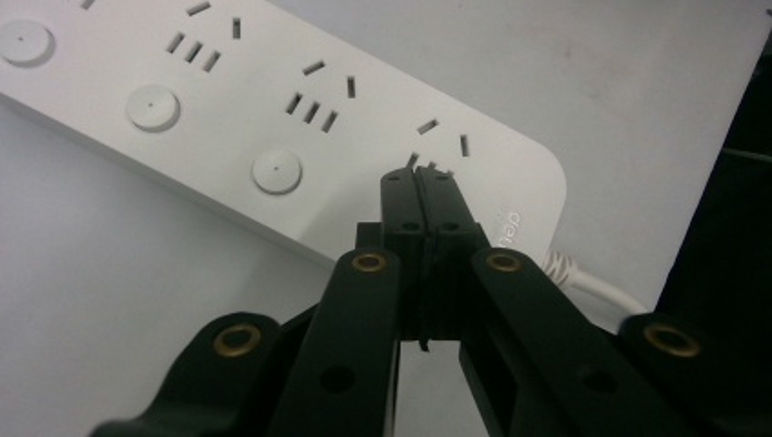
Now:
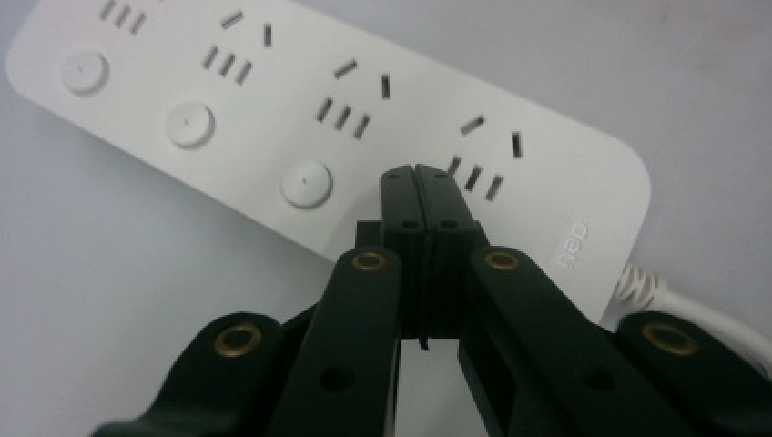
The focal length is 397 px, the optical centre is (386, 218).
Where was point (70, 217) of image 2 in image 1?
out of view
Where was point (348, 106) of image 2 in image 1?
[317, 102]
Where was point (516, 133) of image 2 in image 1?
[463, 136]
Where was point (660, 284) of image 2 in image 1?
[572, 265]
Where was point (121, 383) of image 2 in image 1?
[51, 383]
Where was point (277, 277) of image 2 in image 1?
[234, 266]
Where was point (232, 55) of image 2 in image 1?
[199, 43]
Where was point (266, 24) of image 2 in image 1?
[235, 17]
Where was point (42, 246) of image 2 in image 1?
out of view
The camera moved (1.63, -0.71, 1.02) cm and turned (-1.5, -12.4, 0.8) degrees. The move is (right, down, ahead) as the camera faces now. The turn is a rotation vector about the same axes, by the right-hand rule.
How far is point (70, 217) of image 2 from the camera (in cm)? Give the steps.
In image 1: out of view, so can't triangulate
Depth ≈ 15.2 cm
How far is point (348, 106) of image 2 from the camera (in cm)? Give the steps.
In image 1: (317, 102)
Lens distortion: small
Corrected for the turn = (317, 102) rotated by (1.5, 12.4, -0.8) degrees = (402, 93)
Parallax in x = 402 - 348 = 54 px
Pixels from centre = 402 - 386 = 16 px
Depth = (focal length × move right - pixels from centre × move ahead) / parallax = (397 × 1.63 - 16 × 1.02) / 54 = (647.11 - 16.32) / 54 = 630.79 / 54 = 11.7 cm
